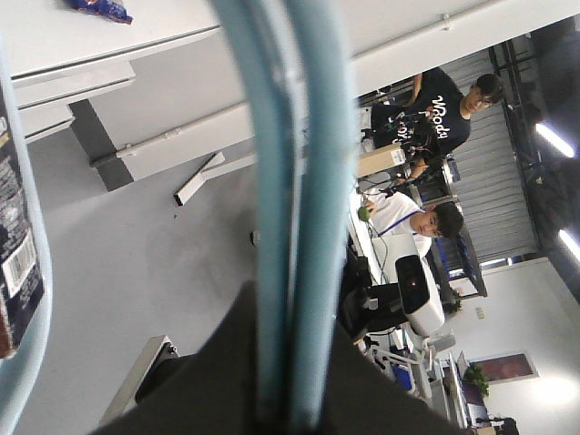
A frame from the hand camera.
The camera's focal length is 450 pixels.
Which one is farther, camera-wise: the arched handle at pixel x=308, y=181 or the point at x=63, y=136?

The point at x=63, y=136 is the more distant one.

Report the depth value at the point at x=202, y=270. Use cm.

The point at x=202, y=270 sits about 205.6 centimeters away.

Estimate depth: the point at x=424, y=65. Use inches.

50.4 inches from the camera.

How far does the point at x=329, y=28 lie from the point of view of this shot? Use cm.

It's 6.1 centimeters away.

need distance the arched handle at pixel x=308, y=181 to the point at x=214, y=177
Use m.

Around 2.293 meters.

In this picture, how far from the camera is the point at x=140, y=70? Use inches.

Roughly 53.0 inches from the viewpoint.

